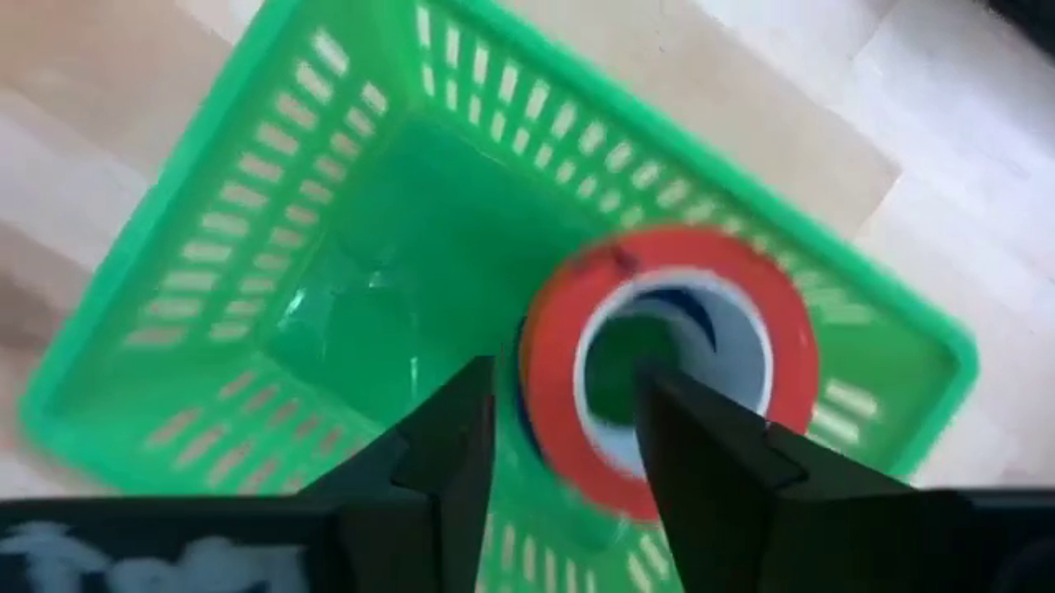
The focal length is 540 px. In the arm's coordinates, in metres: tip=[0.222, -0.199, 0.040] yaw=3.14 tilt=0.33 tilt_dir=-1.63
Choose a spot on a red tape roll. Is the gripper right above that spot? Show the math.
Red tape roll: at (553, 353)
Spot straight below the gripper: (576, 386)
Gap right in the image ~ -0.005 m
Gap up in the image ~ 0.007 m
Image right, in the arm's axes = (cos(yaw), sin(yaw)) = (cos(3.14), sin(3.14)) = (-1.000, 0.002)
Image up, in the arm's axes = (-sin(yaw), cos(yaw)) = (-0.002, -1.000)
Move = gap right * image right + gap up * image up = -0.005 * (-1.000, 0.002) + 0.007 * (-0.002, -1.000) = (0.005, -0.007) m
Goal = tip + move = (0.222, -0.199) + (0.005, -0.007) = (0.227, -0.206) m
Distance to move = sqrt(0.005**2 + (-0.007)**2) = 0.009 m
Lined up (within 0.02 m)? 0.009 < 0.02, so yes
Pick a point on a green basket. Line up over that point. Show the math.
Green basket: at (332, 247)
Spot straight below the gripper: (576, 386)
Gap right in the image ~ -0.064 m
Gap up in the image ~ 0.031 m
Image right, in the arm's axes = (cos(yaw), sin(yaw)) = (cos(3.14), sin(3.14)) = (-1.000, 0.002)
Image up, in the arm's axes = (-sin(yaw), cos(yaw)) = (-0.002, -1.000)
Move = gap right * image right + gap up * image up = -0.064 * (-1.000, 0.002) + 0.031 * (-0.002, -1.000) = (0.064, -0.031) m
Goal = tip + move = (0.222, -0.199) + (0.064, -0.031) = (0.286, -0.230) m
Distance to move = sqrt(0.064**2 + (-0.031)**2) = 0.071 m
Already lined up (within 0.02 m)? 0.071 >= 0.02, so no
